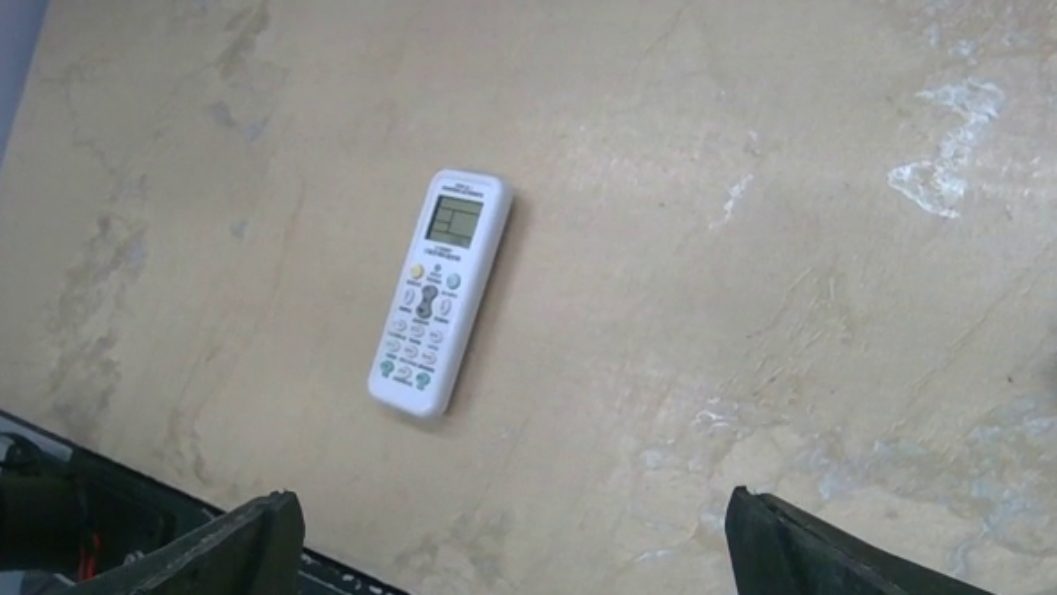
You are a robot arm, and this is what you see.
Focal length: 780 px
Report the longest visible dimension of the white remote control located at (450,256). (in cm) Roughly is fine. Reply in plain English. Probably 13 centimeters.
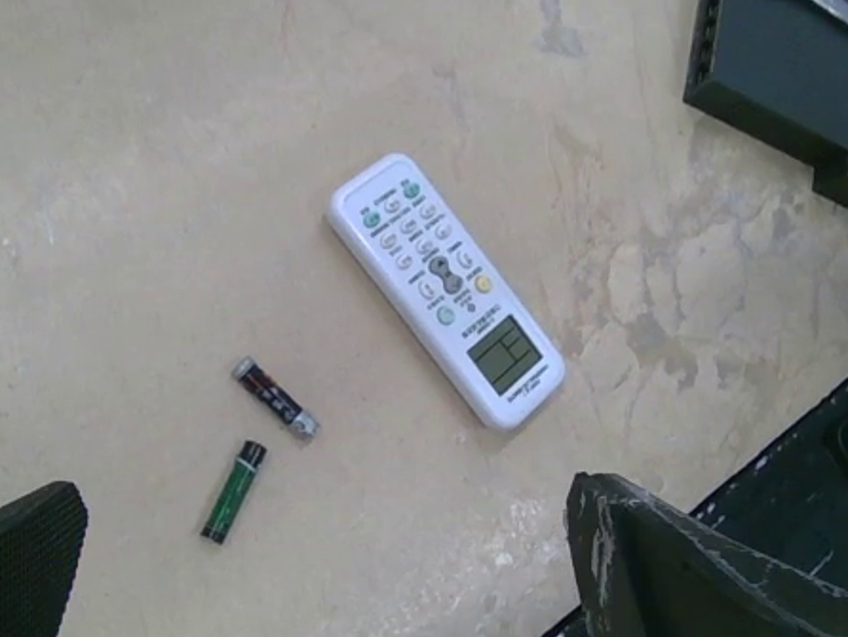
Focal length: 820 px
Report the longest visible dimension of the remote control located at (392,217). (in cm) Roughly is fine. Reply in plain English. Probably 13 centimeters.
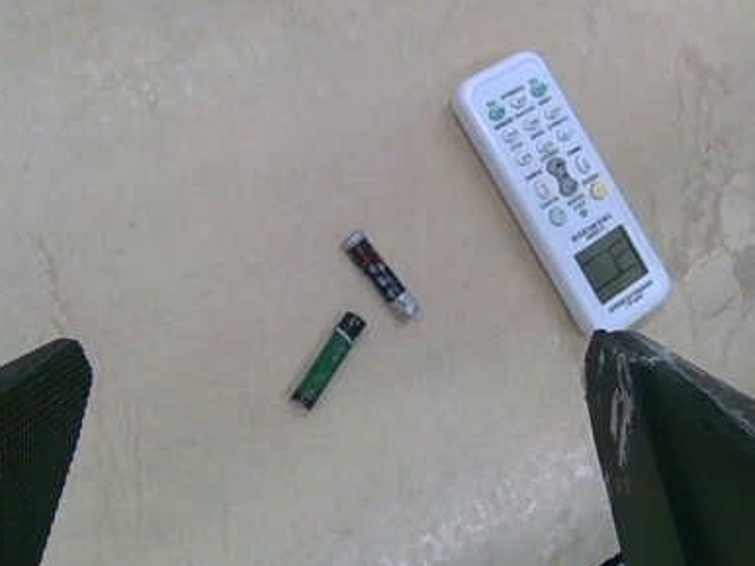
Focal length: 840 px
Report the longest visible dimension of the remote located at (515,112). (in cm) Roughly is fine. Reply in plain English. Probably 13 centimeters.
